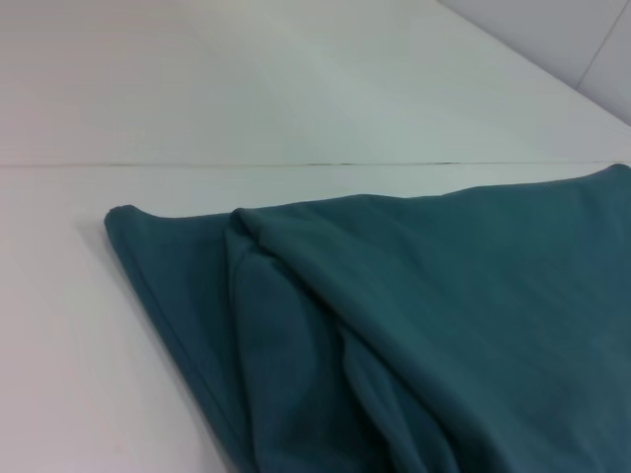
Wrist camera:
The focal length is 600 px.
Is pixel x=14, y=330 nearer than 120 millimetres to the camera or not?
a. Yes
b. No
b.
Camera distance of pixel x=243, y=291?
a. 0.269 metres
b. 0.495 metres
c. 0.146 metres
a.
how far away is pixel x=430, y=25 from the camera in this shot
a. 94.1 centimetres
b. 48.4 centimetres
a.
